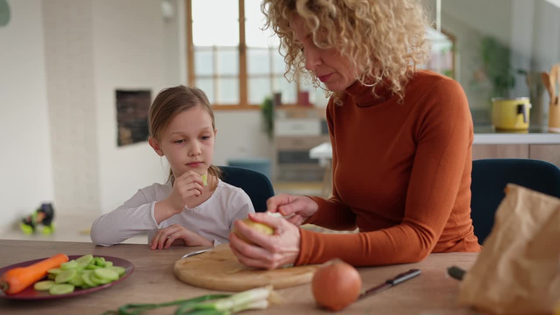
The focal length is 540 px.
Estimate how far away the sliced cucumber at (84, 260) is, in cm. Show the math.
Edges: (77, 263), (93, 256)
Physical size ≈ 3.5 cm
Size in the image = sqrt((93 - 77)^2 + (263 - 256)^2) = 17 px
Distance from the camera = focal length * physical size / size in the image = 540 * 3.5 / 17 = 111.2 cm
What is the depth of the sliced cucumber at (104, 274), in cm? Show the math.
Edges: (93, 271), (119, 276)
Physical size ≈ 4.8 cm
Size in the image = sqrt((119 - 93)^2 + (276 - 271)^2) = 26 px
Distance from the camera = focal length * physical size / size in the image = 540 * 4.8 / 26 = 99.7 cm
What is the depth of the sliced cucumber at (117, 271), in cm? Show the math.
Edges: (106, 267), (122, 275)
Physical size ≈ 3.5 cm
Size in the image = sqrt((122 - 106)^2 + (275 - 267)^2) = 18 px
Distance from the camera = focal length * physical size / size in the image = 540 * 3.5 / 18 = 105.0 cm
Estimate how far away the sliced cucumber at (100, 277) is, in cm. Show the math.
Edges: (90, 279), (108, 279)
Physical size ≈ 3.3 cm
Size in the image = 108 - 90 = 18 px
Distance from the camera = focal length * physical size / size in the image = 540 * 3.3 / 18 = 99.0 cm
